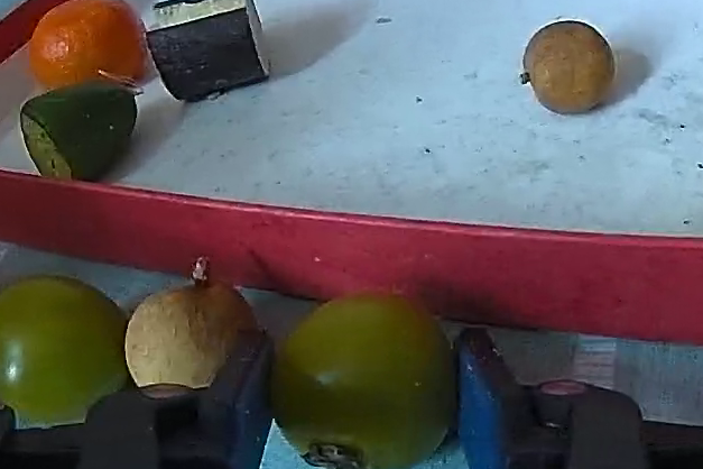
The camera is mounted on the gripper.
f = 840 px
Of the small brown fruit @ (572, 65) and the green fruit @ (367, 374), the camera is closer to the green fruit.
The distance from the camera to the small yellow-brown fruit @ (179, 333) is 0.17m.
